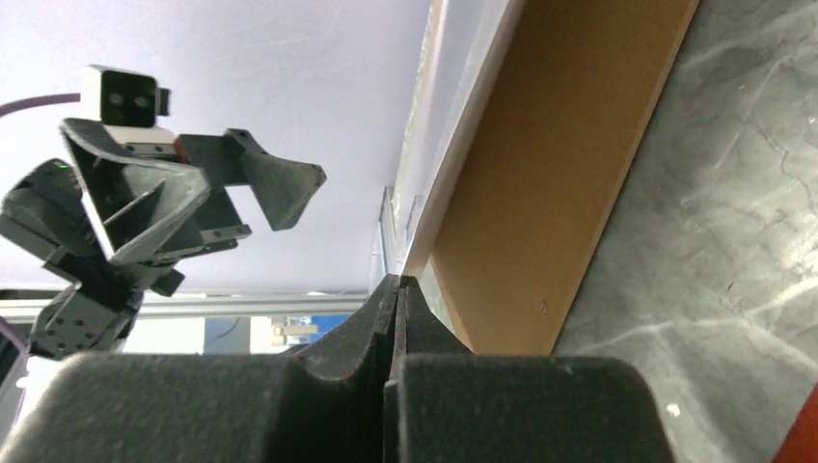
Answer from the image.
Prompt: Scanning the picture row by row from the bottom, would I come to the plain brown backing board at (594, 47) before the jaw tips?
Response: No.

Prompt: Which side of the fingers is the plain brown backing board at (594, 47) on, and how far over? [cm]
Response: Approximately 7.1 cm to the right.

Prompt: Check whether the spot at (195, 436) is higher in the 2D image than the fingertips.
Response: No.

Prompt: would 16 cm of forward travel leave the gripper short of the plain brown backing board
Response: no

